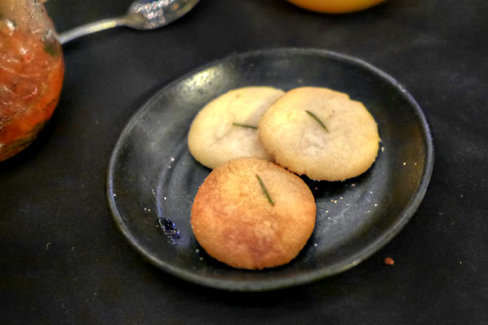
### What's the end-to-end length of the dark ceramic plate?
6.4 in.

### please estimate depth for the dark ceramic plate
Estimated at 12.0 in.

